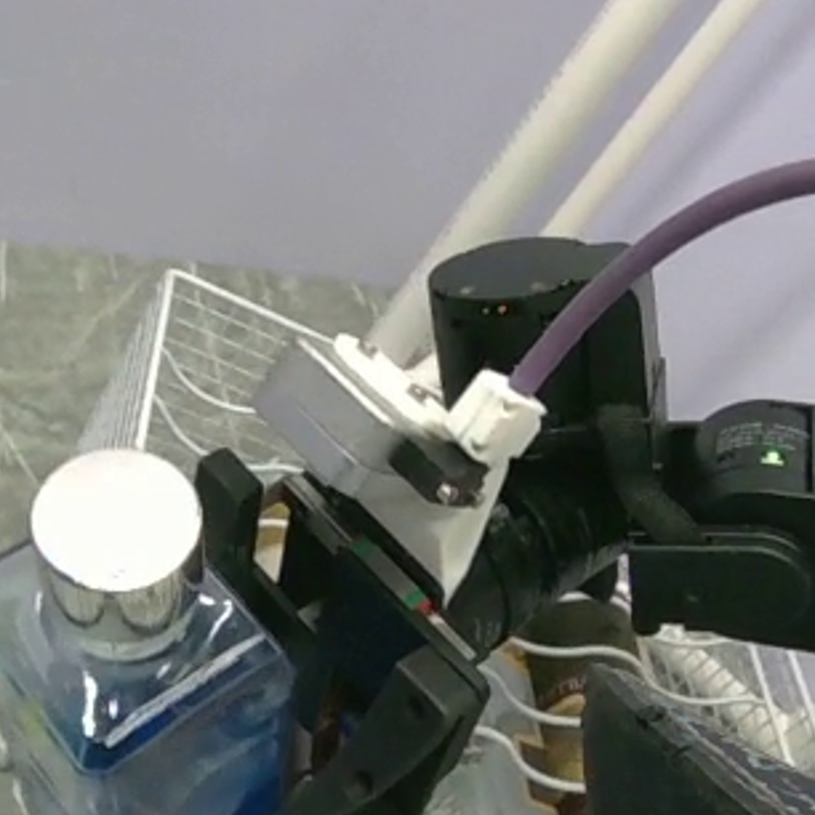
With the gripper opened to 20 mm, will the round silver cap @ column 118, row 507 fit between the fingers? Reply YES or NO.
NO

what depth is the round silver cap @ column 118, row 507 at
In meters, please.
About 0.230 m from the camera.

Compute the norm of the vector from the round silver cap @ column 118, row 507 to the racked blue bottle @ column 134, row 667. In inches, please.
I get 1.4 in.

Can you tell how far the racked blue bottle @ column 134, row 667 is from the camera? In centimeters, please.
Somewhere near 24.1 cm.

